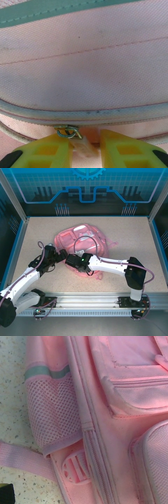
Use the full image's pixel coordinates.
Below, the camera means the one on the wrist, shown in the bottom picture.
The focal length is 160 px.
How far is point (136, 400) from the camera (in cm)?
15.5
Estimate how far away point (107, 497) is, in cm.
14.6
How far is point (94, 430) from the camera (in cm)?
14.9
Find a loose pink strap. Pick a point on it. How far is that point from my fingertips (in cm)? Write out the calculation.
Where the fingertips would meet: at (90, 492), depth ≈ 9.3 cm
Loose pink strap: at (18, 457), depth ≈ 18.9 cm
Forward = object depth − fingertip depth = 18.9 − 9.3 = 9.6 cm
Right of the fingertips ≈ -8.4 cm
Down from the fingertips ≈ -0.7 cm
Total distance = √(forward² + right² + down²) = √(9.6² + (-8.4)² + (-0.7)²) = 12.8 cm
